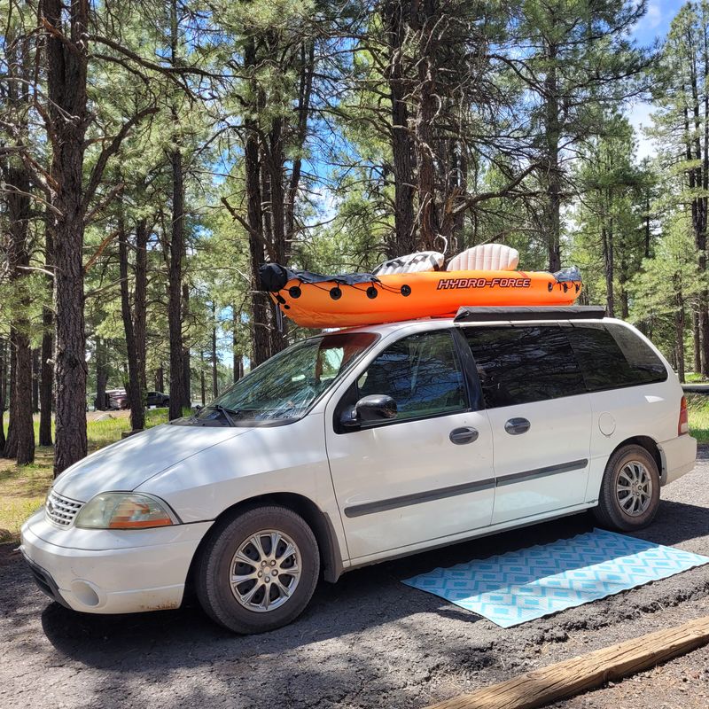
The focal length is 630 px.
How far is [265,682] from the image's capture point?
3150mm

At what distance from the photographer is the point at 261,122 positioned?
10.5 metres

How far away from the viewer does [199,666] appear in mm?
3355

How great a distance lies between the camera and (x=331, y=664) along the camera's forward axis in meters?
3.32

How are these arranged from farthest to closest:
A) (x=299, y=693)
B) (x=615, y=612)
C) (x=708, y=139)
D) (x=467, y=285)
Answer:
(x=708, y=139) → (x=467, y=285) → (x=615, y=612) → (x=299, y=693)

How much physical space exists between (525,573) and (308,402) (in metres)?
1.99

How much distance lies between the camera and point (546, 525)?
5.79 m

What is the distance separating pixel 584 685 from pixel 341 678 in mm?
1180

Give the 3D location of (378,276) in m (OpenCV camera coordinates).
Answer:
(0.21, -0.67, 5.40)

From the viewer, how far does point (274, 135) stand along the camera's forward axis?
1411cm

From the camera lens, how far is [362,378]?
4.36m

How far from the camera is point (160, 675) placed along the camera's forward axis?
3.28 m

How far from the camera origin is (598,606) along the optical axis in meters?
3.91

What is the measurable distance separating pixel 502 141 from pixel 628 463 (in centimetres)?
792

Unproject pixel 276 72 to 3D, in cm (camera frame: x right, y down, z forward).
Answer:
(-125, -452, 1002)

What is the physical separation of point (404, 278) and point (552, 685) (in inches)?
128

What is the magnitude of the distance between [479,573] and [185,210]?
62.5 ft

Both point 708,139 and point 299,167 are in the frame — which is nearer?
point 299,167

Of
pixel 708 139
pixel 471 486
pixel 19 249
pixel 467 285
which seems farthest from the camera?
pixel 708 139

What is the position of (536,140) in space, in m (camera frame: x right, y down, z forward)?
(3.36, -3.95, 11.57)

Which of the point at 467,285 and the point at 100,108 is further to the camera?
the point at 100,108

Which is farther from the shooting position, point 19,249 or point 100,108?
point 19,249

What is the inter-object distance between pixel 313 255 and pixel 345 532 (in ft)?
48.0
